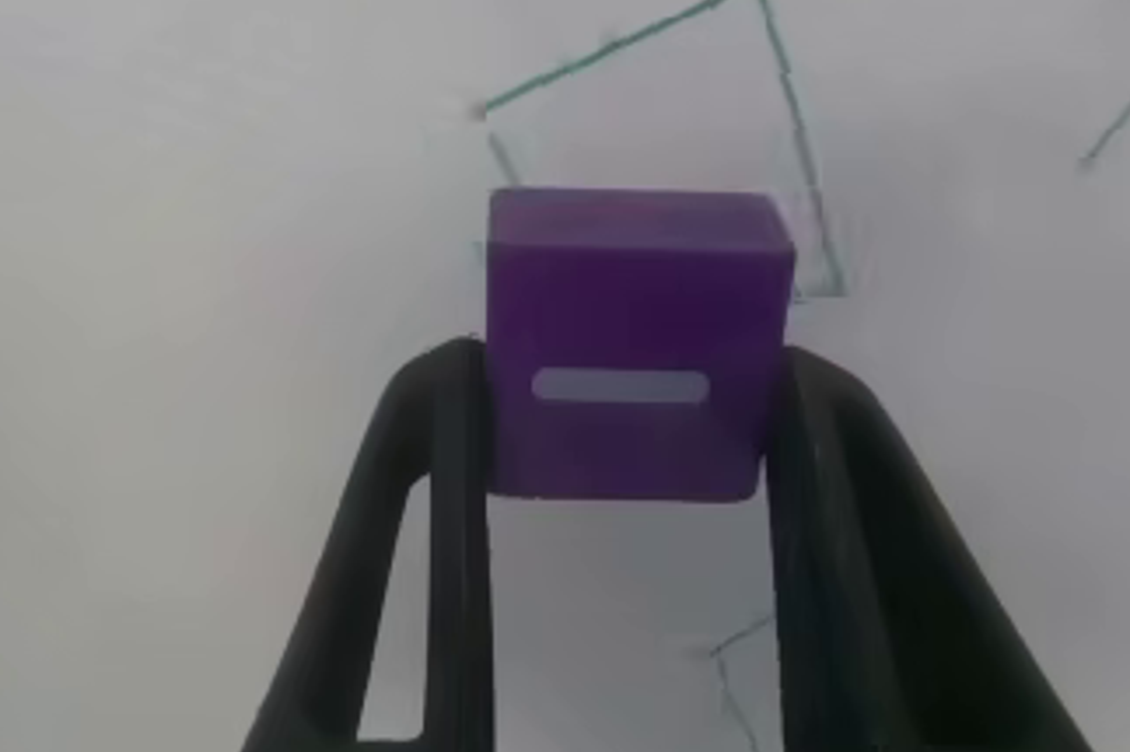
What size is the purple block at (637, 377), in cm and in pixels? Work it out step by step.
Physical size ≈ 3.2 cm
Edge pixels: (635, 496), (641, 192)
Apparent size = √((641 - 635)² + (496 - 192)²) = 304 px
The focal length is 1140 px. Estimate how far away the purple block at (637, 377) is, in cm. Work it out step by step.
Depth = focal length · physical size / apparent size = 1140 · 3.2 / 304 = 12.0 cm
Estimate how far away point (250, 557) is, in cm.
21.8
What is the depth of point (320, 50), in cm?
16.8
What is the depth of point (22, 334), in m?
0.195
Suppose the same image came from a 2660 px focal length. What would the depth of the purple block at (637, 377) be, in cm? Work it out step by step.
Depth = focal length · physical size / apparent size = 2660 · 3.2 / 304 = 28.0 cm
